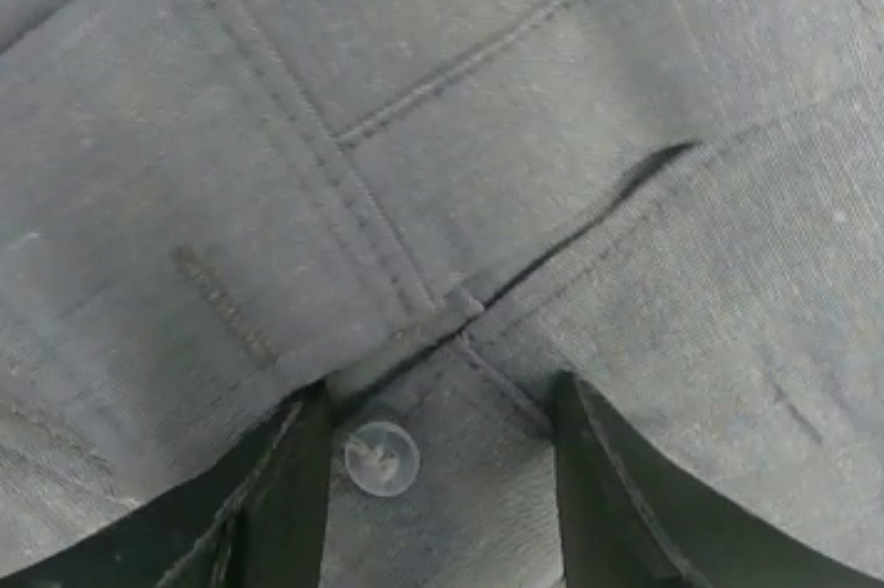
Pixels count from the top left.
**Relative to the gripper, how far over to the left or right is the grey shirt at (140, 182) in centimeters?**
left 3.9 centimetres

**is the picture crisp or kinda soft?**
kinda soft and a bit blurry

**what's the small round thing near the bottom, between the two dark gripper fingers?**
a clear button

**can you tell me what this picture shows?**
a close-up of a grey garment with stitched seams, a buttonhole and a clear button, with two dark gripper fingers reaching in from the bottom.

